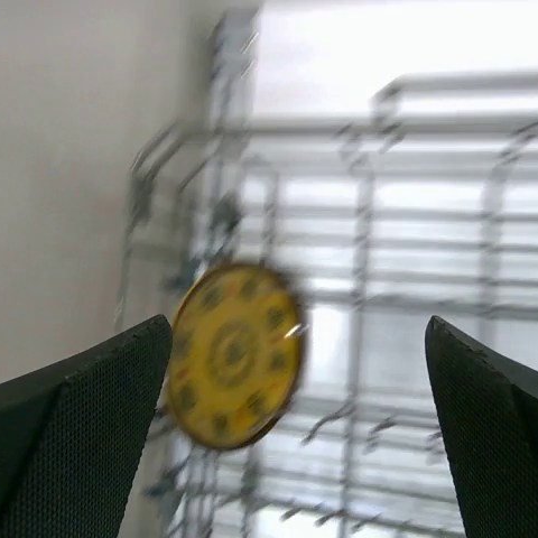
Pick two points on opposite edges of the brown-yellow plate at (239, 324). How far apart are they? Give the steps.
Physical span ≈ 14.4 cm
Edges: (227, 449), (246, 262)
Apparent span = √((246 - 227)² + (449 - 262)²) = 188 px
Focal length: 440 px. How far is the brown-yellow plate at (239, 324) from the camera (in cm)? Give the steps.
Depth = focal length · physical span / apparent span = 440 · 14.4 / 188 = 33.7 cm
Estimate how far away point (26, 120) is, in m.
0.26
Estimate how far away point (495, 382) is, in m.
0.09
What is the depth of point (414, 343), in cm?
39.7
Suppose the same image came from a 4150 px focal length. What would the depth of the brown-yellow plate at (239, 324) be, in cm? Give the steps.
Depth = focal length · physical span / apparent span = 4150 · 14.4 / 188 = 317.9 cm
